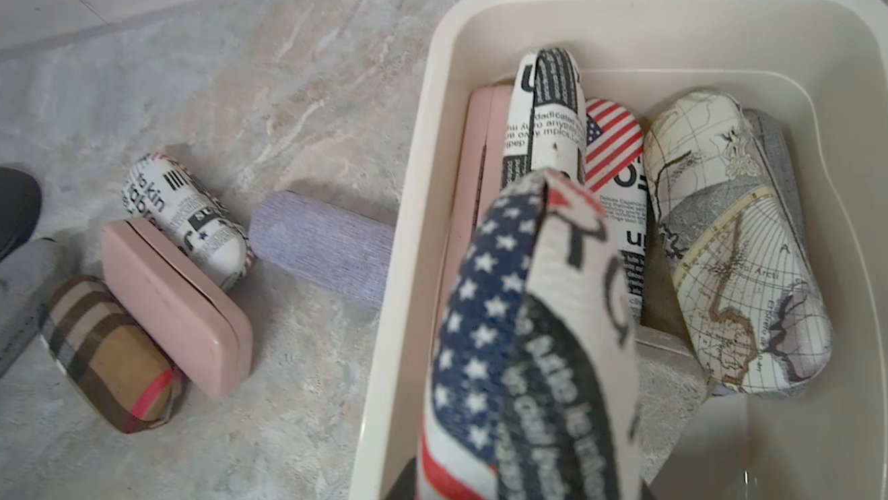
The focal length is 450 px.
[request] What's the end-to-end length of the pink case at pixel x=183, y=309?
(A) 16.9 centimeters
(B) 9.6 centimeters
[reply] (A) 16.9 centimeters
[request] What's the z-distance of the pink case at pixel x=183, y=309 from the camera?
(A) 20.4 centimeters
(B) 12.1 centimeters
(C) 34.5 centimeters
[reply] (C) 34.5 centimeters
